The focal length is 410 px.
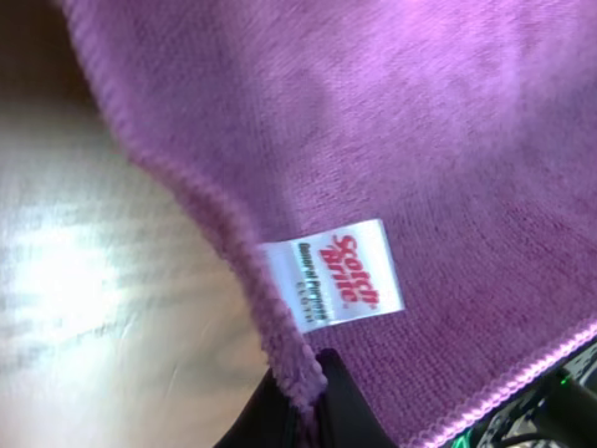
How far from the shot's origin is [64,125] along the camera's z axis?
98 millimetres

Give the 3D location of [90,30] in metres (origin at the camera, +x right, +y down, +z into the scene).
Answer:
(-0.048, -0.045, 0.093)

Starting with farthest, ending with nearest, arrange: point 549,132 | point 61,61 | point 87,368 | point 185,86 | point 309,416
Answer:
point 549,132 > point 87,368 > point 185,86 > point 61,61 > point 309,416

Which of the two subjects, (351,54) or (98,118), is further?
(351,54)

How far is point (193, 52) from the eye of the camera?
0.358 ft

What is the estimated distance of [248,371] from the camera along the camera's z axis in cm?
18.4

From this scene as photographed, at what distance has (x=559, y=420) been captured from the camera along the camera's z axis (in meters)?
0.387

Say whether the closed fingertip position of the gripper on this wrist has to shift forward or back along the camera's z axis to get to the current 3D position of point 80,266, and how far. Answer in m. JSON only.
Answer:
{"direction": "forward", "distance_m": 0.022}

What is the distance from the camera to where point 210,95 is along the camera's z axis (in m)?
0.116

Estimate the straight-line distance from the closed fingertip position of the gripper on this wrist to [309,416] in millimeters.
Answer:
25

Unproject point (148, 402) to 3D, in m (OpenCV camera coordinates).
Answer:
(-0.059, 0.071, 0.160)

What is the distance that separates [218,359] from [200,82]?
11.1 cm

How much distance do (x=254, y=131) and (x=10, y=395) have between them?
11.2cm

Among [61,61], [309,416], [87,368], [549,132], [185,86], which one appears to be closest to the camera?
[309,416]

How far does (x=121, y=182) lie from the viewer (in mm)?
112

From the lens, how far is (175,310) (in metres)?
0.144

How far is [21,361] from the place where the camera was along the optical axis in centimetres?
12.2

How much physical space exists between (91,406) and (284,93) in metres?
0.128

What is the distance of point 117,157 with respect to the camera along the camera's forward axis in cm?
10.8

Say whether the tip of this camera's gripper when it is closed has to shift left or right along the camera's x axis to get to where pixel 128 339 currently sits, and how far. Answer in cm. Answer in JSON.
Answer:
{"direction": "left", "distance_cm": 5.9}

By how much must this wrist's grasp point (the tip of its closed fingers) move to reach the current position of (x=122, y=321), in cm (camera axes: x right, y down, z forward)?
(-5.9, -0.1, 3.9)

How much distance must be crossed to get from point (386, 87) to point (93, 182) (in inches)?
3.78

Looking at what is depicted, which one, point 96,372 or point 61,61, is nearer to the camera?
point 61,61

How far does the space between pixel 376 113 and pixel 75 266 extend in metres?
0.107

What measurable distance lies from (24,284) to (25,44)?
63 mm

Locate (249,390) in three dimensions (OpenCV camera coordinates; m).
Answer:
(-0.023, 0.079, 0.191)

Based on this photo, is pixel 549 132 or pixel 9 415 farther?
pixel 549 132
